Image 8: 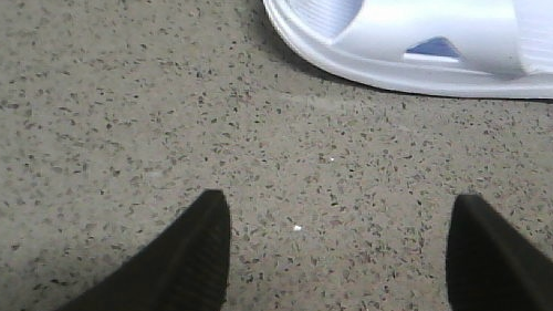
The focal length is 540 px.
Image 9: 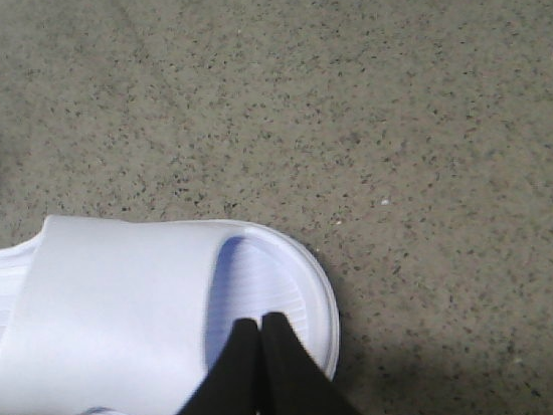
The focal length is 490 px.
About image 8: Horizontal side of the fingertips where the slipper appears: right
